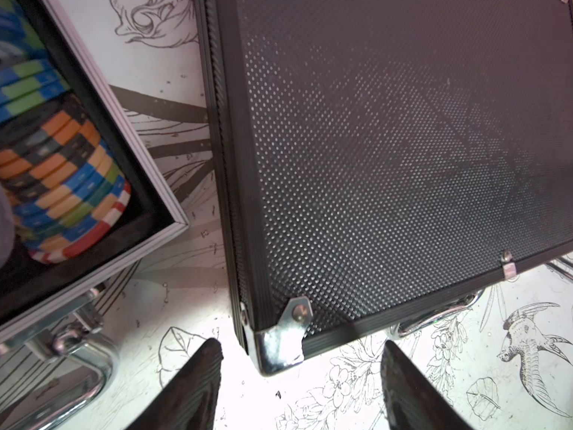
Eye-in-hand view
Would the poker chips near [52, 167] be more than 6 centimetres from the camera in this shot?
Yes
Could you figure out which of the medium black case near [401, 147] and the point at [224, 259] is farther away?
Probably the point at [224, 259].
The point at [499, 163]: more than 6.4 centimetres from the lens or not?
Yes
